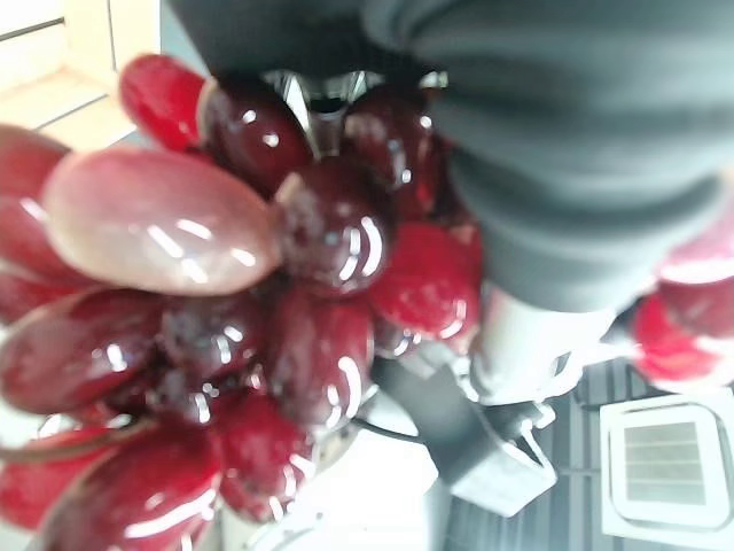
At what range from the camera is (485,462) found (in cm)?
13.8

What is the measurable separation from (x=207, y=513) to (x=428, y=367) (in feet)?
0.286

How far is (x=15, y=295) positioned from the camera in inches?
3.35

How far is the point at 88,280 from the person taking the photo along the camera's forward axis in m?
0.081

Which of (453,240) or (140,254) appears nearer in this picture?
(140,254)

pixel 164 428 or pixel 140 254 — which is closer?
pixel 140 254

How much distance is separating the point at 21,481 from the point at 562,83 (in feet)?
0.442

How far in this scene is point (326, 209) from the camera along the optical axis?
0.074 meters

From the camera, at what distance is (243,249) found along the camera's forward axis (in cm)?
7.6

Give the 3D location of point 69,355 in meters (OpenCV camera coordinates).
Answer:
(-0.065, 0.012, 0.077)

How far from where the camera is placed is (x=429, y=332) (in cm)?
9.1

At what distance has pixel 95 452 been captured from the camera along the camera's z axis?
3.31 inches

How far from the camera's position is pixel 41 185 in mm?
68

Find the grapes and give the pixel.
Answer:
(218,334)

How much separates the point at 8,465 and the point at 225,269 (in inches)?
2.95

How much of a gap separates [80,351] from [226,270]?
0.036m

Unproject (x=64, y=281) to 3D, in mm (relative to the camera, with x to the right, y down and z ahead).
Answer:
(-69, -4, 80)
